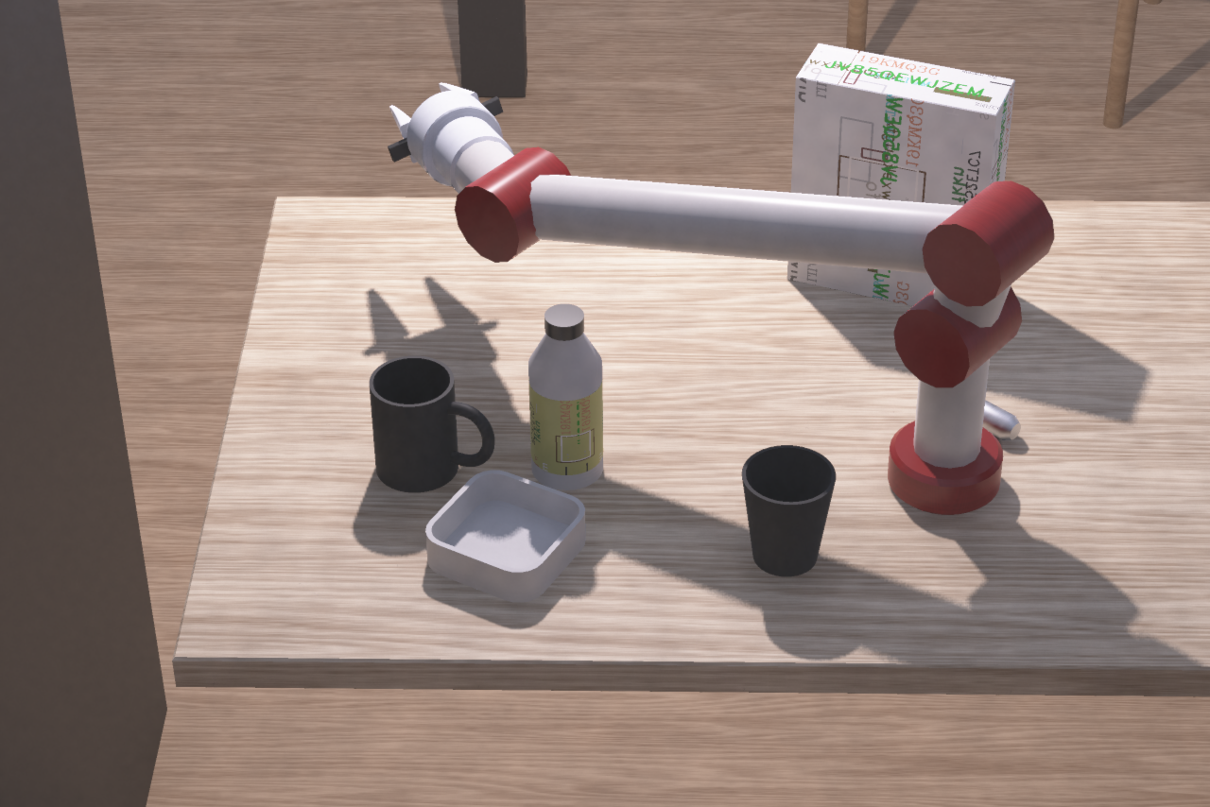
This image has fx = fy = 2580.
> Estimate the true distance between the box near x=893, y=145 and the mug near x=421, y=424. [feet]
1.5 feet.
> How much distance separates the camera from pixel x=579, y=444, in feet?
6.5 feet.
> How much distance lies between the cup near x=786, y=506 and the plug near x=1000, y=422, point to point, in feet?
0.8 feet.
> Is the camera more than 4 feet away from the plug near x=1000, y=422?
Yes.
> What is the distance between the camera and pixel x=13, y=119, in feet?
6.8 feet.
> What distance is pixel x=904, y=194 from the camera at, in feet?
7.0 feet.
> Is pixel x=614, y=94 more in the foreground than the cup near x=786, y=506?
No.
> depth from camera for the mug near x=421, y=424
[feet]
6.5 feet.
